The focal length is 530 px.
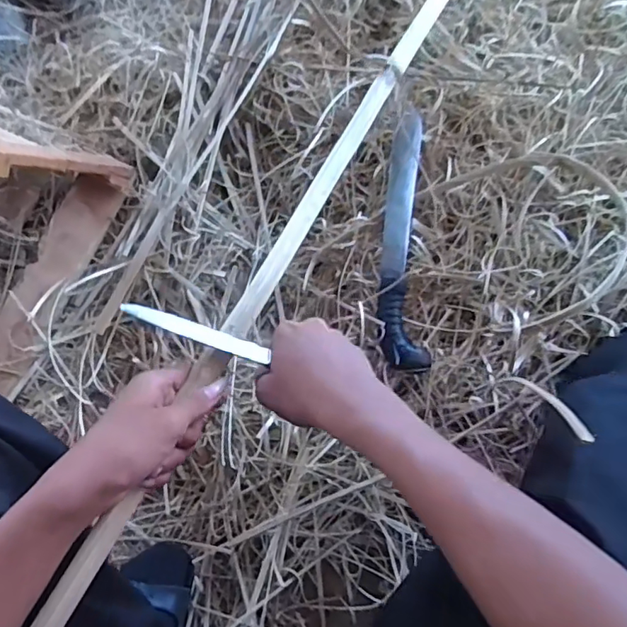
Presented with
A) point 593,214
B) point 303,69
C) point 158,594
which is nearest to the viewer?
point 158,594

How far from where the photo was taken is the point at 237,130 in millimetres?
842

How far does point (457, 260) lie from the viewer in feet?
2.424

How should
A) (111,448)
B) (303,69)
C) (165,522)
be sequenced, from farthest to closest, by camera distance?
1. (303,69)
2. (165,522)
3. (111,448)

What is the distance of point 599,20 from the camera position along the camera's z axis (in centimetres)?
82.5

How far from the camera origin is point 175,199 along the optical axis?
2.443ft

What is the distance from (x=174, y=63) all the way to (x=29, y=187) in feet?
1.020

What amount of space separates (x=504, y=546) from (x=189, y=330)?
10.12 inches

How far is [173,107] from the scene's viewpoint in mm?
836

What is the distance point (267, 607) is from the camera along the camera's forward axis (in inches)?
24.57

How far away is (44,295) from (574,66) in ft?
2.611

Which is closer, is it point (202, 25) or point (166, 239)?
point (166, 239)

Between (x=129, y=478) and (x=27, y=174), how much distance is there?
0.622 m

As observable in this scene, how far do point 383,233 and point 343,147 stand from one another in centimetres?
22.3

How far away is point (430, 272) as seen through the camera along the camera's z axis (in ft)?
2.404

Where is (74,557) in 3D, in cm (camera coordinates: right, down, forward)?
(-16.4, 16.8, 33.4)

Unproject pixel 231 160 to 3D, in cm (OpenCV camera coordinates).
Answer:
(-13.4, -23.8, 84.1)

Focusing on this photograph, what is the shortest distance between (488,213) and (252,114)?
37.9cm

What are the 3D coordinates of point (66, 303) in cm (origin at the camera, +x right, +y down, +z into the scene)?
(-35.3, -1.3, 71.6)

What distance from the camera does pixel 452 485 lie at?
1.020 ft

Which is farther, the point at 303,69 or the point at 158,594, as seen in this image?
the point at 303,69

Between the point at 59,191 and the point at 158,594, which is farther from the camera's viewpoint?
the point at 59,191

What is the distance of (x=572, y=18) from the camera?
2.755 feet
